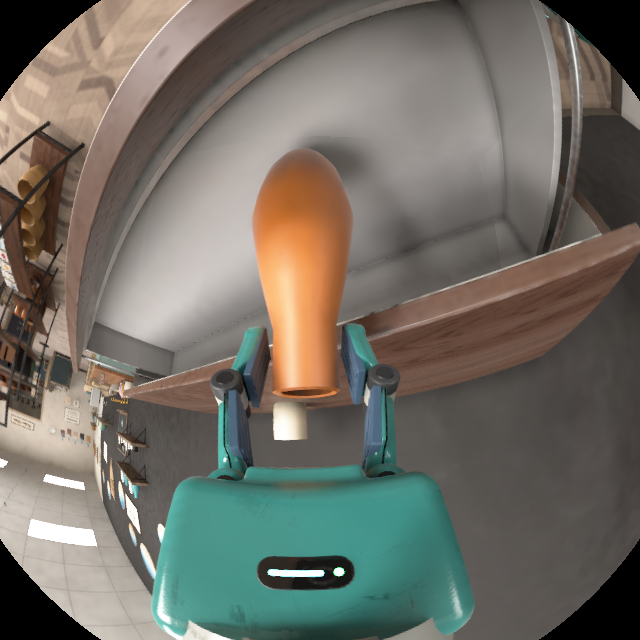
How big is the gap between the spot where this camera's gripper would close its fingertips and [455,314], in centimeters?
10.8

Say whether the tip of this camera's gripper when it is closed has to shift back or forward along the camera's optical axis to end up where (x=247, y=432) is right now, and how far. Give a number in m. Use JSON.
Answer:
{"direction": "back", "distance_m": 0.045}

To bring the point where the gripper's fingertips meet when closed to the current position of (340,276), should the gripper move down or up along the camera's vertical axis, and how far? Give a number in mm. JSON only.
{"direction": "up", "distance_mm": 46}

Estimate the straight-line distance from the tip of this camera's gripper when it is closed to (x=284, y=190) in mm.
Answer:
107

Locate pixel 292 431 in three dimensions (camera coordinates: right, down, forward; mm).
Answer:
(-58, 236, 455)

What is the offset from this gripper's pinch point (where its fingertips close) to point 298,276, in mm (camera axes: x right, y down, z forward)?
(-3, -43, -13)

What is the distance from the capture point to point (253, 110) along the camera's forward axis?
170 millimetres

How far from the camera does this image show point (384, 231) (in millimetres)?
348

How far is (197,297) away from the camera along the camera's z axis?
48.3cm

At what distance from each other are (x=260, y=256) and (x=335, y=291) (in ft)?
0.173

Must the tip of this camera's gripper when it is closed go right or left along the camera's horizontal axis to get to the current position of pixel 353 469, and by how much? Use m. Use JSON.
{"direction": "right", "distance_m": 0.018}

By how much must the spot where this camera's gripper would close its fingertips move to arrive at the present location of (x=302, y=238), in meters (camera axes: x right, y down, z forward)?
(-0.001, -0.066, -0.008)

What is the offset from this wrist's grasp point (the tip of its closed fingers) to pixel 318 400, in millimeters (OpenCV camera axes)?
(5, 155, 354)

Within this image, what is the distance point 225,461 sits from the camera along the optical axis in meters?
0.068

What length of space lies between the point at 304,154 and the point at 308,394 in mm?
188

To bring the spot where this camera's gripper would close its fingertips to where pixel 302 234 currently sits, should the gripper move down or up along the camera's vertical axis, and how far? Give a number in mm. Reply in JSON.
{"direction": "up", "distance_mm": 69}

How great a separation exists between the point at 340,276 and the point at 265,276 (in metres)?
0.044

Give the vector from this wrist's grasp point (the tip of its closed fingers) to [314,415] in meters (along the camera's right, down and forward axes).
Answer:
(-0.009, 0.279, 0.556)

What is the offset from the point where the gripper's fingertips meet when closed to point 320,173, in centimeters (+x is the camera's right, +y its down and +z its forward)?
(0.9, -12.8, 1.4)

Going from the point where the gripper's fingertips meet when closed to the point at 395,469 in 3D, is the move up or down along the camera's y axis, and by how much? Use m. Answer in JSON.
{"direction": "down", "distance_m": 0.026}
